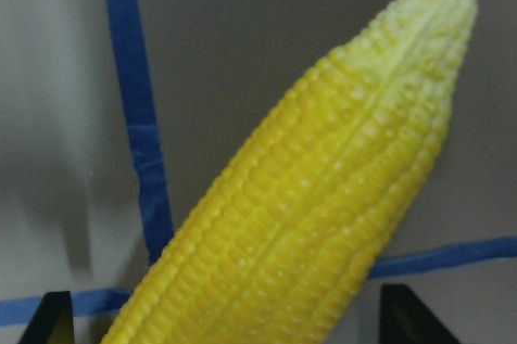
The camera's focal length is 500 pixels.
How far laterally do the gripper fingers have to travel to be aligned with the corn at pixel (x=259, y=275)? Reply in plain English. 0.7 cm to the right, roughly.
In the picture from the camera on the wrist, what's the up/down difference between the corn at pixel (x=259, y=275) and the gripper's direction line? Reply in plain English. The corn at pixel (x=259, y=275) is 2.1 cm up.
